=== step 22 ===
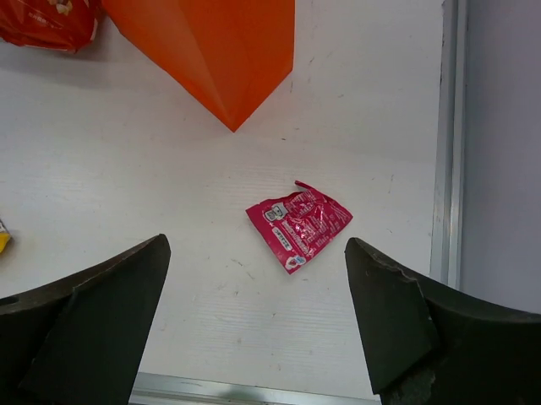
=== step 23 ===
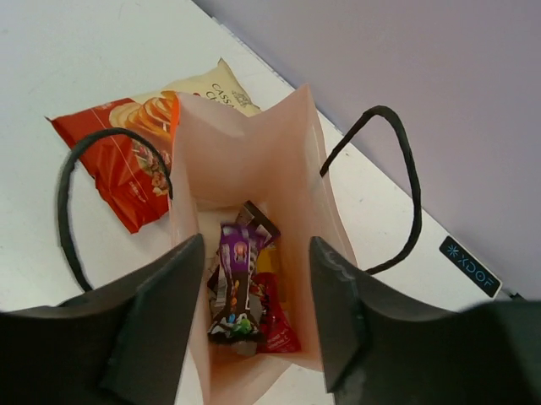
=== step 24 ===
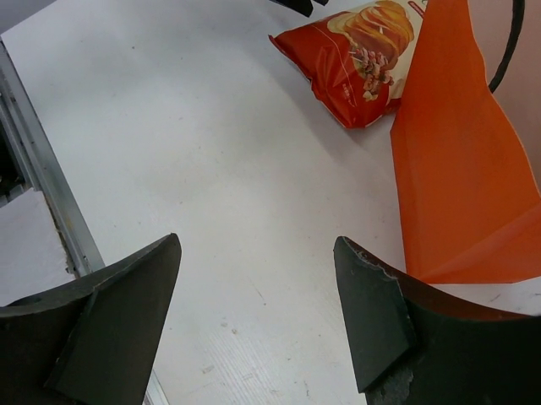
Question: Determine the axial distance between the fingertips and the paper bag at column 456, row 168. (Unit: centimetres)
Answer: 8.1 cm

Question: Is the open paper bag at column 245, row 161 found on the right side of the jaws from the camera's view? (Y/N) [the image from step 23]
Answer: N

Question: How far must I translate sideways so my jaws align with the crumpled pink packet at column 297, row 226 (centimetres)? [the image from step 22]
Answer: 3.7 cm to the right

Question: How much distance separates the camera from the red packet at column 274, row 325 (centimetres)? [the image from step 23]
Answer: 39.9 cm

